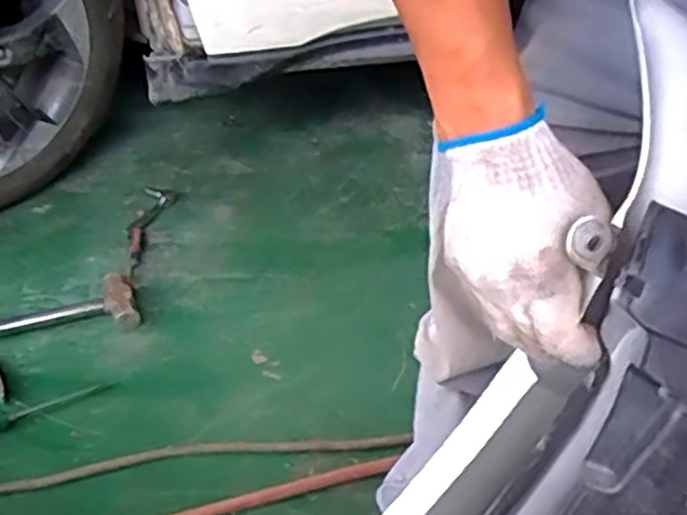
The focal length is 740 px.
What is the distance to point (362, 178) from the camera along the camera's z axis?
1.54 m

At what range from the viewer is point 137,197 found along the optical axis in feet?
4.72

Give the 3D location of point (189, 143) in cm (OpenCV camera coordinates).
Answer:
(-34.4, -25.4, 161.0)

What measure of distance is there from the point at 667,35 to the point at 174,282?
1.03 m

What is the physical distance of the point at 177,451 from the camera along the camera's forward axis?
39.87 inches

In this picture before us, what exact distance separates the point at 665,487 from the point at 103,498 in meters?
0.74

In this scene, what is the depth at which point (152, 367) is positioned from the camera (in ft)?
3.67

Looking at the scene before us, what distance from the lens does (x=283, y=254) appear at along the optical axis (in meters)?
1.38

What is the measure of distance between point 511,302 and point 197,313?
86.6cm

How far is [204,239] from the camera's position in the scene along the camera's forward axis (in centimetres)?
137.6

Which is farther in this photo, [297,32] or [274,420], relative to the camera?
[297,32]

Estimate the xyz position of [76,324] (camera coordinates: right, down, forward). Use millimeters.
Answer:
(-434, 108, 1159)

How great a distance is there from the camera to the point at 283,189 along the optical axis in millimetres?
1508

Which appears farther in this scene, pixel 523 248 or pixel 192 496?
pixel 192 496

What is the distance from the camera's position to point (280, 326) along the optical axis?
1232 mm

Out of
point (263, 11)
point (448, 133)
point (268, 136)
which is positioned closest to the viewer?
point (448, 133)

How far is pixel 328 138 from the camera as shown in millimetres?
1646

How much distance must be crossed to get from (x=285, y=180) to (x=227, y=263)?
0.27m

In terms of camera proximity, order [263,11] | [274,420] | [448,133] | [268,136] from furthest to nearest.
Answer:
1. [268,136]
2. [263,11]
3. [274,420]
4. [448,133]

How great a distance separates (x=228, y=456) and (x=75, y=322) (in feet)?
1.16

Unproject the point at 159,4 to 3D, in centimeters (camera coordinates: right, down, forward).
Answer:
(-32.7, -44.6, 127.3)

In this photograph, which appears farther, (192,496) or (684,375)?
(192,496)

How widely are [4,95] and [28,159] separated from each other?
5.48 inches
